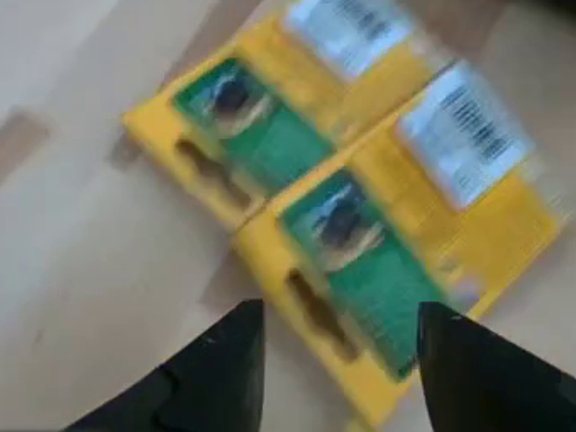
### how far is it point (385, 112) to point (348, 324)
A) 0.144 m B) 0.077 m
B)

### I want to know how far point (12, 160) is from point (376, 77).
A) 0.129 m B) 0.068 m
A)

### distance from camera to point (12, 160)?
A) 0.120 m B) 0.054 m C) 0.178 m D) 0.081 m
C)

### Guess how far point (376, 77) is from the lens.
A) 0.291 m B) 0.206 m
B)

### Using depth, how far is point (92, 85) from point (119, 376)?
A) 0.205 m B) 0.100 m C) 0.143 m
B)

